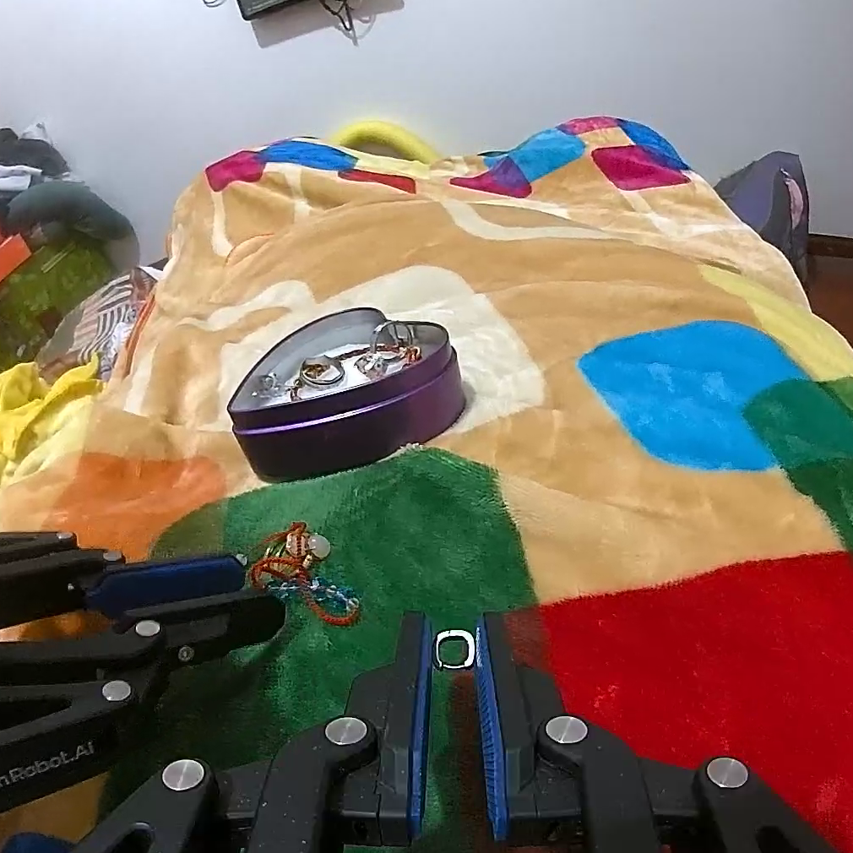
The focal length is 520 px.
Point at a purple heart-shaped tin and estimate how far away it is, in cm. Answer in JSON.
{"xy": [360, 425], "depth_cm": 20.2}
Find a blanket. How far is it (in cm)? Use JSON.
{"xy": [714, 467], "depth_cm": 16.5}
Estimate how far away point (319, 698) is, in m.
0.146
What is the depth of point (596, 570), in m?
0.147
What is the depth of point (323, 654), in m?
0.157
